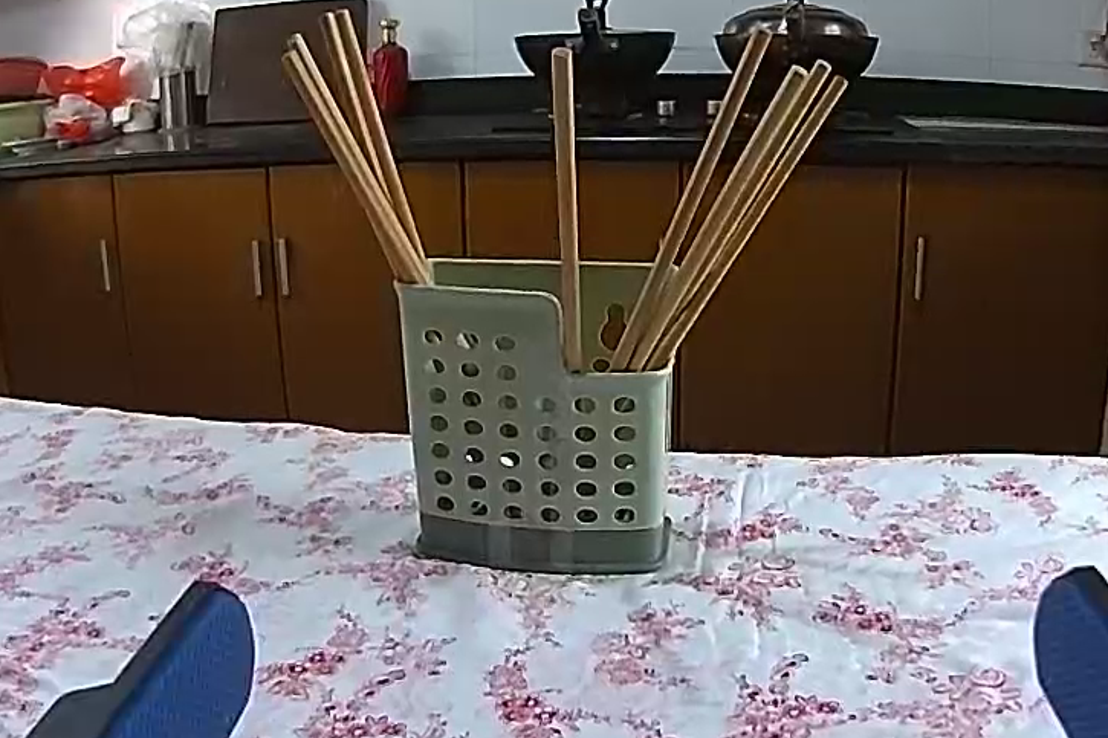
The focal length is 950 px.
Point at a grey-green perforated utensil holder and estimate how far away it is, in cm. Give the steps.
Location: (541, 468)
Edge pixels: (534, 262), (534, 569)
Apparent size = 569 - 262 = 307 px
Real size ≈ 15.4 cm
Distance = focal length · real size / apparent size = 950 · 15.4 / 307 = 47.7 cm
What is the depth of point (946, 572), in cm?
44.9
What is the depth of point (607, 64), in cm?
170.2
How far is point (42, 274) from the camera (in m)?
1.717
